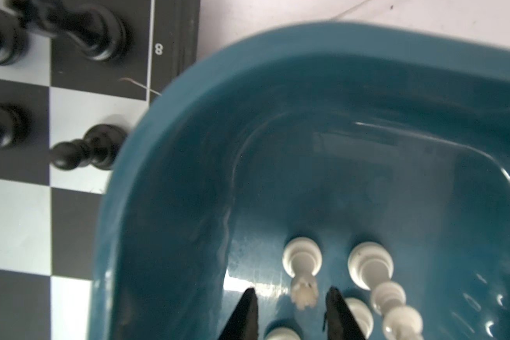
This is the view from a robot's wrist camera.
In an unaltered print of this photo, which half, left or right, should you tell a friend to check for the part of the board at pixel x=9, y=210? left
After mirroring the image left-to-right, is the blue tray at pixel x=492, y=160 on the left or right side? left
